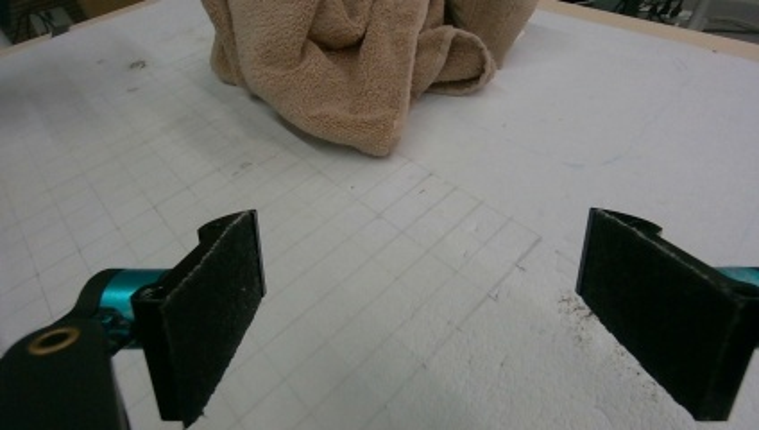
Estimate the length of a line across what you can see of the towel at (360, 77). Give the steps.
Physical size ≈ 23.2 cm
Opposite edges: (221, 77), (491, 77)
Size in pixels = 491 - 221 = 270 px
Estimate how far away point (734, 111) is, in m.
0.27
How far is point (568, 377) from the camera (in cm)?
16.1
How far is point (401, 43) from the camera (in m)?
0.27
